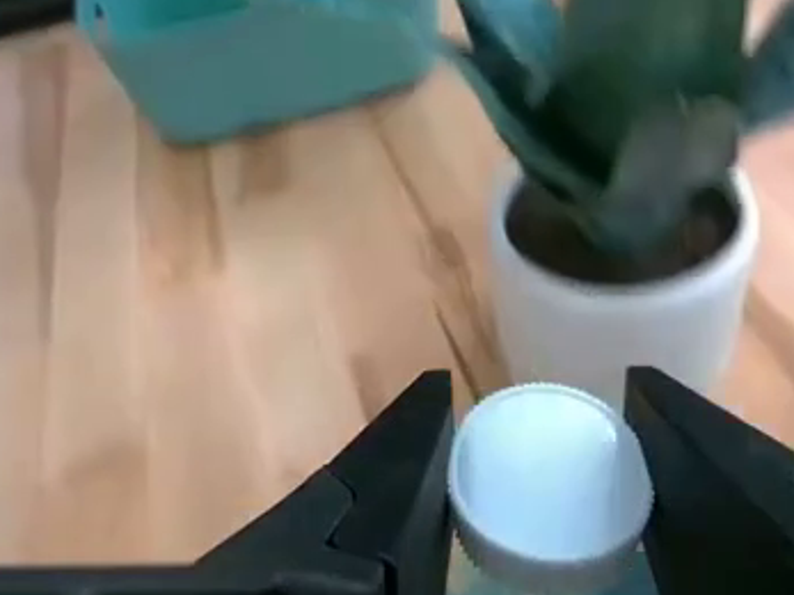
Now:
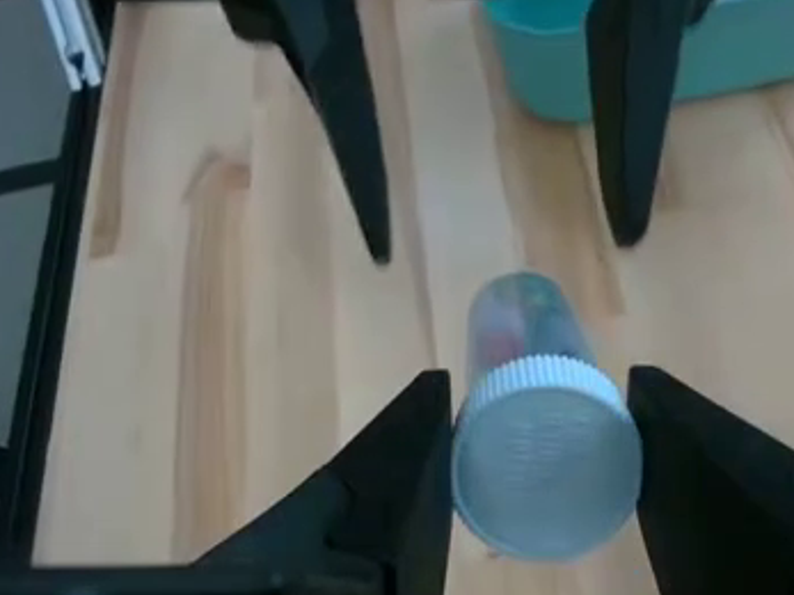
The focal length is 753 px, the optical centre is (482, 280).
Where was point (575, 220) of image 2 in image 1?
[195, 212]
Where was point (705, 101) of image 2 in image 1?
[321, 114]
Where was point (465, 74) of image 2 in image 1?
[120, 124]
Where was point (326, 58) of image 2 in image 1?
moved
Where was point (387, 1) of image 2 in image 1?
[61, 82]
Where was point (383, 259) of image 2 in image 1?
moved
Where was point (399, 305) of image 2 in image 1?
[21, 296]
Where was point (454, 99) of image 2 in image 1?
[105, 142]
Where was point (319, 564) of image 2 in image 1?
on the gripper
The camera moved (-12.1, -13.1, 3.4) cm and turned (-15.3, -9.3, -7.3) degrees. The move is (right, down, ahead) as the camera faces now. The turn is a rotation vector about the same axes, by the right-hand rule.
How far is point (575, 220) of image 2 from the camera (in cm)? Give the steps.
In image 1: (195, 212)
Lens distortion: small
Without the rotation = (195, 212) rotated by (15.3, 9.3, 7.3) degrees = (338, -22)
Shift in y = -22 − 220 = -242 px
Pixels from centre = -22 − 280 = -302 px
Depth = (focal length × move down − pixels from centre × move ahead) ÷ shift = (753 × (-13.1) − (-302) × 3.4) ÷ (-242) = (-9864.3 − (-1026.8)) ÷ (-242) = -8837.5 ÷ (-242) = 36.5 cm
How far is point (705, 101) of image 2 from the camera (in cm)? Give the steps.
In image 1: (321, 114)
Lens distortion: small
Without the rotation = (321, 114) rotated by (15.3, 9.3, 7.3) degrees = (474, -123)
Shift in x = 474 − 705 = -231 px
Pixels from centre = 474 − 482 = -8 px
Depth = (focal length × move right − pixels from centre × move ahead) ÷ shift = (753 × (-12.1) − (-8) × 3.4) ÷ (-231) = (-9111.3 − (-27.2)) ÷ (-231) = -9084.1 ÷ (-231) = 39.3 cm
